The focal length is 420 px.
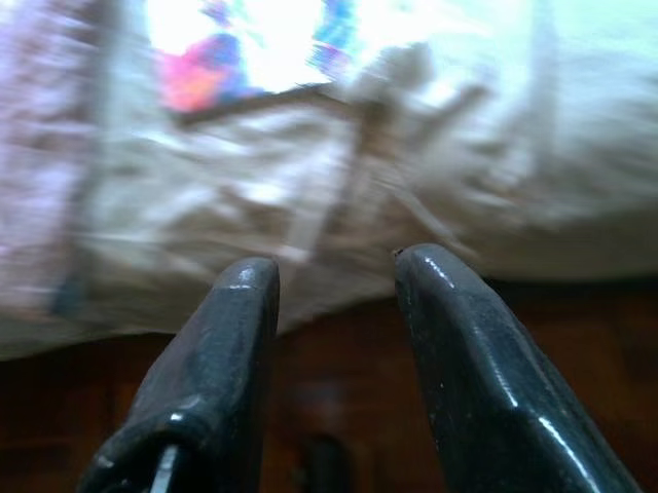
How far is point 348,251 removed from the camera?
36.5cm

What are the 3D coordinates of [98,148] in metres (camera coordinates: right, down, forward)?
(-0.174, -0.072, 0.316)

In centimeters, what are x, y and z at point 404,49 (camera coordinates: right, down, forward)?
(6.2, -15.1, 32.2)

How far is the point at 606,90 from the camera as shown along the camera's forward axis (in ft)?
1.081

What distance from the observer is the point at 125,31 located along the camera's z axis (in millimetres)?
348

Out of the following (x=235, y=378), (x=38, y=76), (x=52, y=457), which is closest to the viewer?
(x=235, y=378)

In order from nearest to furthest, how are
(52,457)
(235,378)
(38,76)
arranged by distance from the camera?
1. (235,378)
2. (38,76)
3. (52,457)

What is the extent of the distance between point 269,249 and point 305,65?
0.152 meters

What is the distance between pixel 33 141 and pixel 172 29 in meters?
0.142

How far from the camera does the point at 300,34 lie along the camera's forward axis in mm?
329

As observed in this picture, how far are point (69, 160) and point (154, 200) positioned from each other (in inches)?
2.57

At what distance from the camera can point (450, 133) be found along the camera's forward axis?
326 mm

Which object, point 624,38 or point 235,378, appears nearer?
point 235,378

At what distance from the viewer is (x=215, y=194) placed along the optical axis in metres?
0.334

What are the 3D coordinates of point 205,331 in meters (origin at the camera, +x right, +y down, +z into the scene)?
(-0.019, 0.014, 0.064)

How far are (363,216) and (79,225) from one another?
0.220 metres

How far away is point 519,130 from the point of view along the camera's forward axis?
1.080 feet

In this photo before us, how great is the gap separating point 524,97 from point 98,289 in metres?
0.389

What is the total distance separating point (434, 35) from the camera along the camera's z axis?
1.080ft

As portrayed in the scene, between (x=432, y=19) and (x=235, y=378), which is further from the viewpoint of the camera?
(x=432, y=19)

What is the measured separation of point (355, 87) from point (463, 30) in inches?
4.08

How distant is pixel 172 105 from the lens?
0.337 meters
